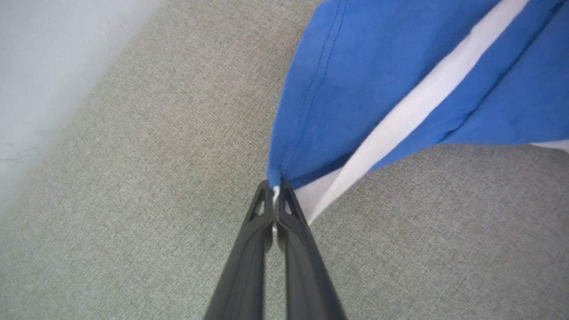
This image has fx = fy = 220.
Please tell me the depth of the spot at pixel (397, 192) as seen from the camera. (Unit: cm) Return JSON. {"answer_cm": 13.7}
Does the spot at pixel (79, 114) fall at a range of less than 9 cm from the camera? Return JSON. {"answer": false}
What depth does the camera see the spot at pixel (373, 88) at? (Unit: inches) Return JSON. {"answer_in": 5.2}
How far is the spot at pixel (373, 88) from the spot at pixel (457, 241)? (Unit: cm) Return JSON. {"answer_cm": 10.8}
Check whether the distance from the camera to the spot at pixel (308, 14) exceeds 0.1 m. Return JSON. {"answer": true}
